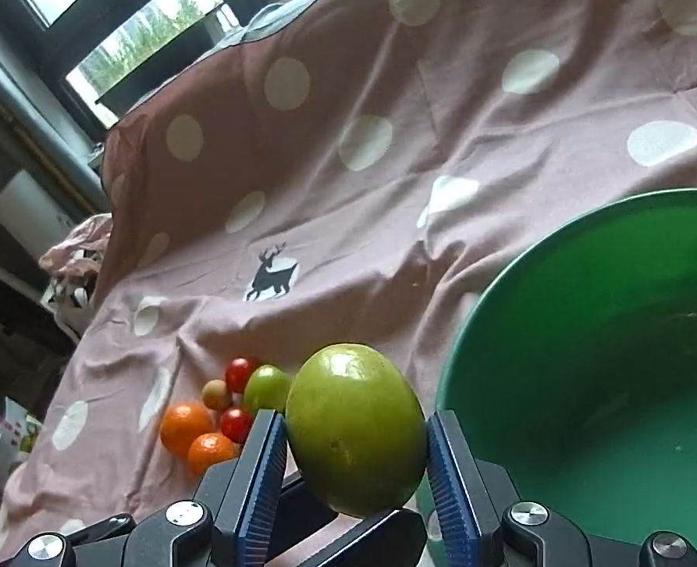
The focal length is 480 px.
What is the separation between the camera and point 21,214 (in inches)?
42.45

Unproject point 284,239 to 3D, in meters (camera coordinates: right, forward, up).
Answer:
(-0.071, 0.532, 0.049)

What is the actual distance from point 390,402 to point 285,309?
28.8 centimetres

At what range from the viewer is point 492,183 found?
1.256 feet

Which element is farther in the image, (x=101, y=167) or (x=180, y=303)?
(x=101, y=167)

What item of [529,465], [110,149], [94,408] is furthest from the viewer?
[110,149]

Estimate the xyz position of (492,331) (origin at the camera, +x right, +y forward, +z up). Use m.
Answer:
(0.068, 0.220, -0.022)

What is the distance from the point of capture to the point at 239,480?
90 millimetres

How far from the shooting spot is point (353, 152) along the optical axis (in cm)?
54.0

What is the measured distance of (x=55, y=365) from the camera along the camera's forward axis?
66.36 inches

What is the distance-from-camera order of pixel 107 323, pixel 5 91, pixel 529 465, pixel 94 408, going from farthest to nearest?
pixel 5 91 → pixel 107 323 → pixel 94 408 → pixel 529 465

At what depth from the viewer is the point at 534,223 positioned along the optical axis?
0.343 metres

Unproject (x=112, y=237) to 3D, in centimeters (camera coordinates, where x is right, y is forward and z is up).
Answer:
(-40.0, 74.7, 8.0)

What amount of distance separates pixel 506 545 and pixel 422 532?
1.23 inches

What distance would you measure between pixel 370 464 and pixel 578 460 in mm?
162

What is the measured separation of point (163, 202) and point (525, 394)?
0.661 m

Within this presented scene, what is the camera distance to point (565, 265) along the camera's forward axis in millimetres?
229

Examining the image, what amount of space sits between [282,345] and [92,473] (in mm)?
263

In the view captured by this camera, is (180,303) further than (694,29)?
Yes

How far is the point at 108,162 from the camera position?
0.722 m

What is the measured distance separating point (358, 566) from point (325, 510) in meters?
0.035

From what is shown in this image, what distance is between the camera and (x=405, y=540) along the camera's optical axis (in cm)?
9.8

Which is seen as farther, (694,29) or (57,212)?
(57,212)
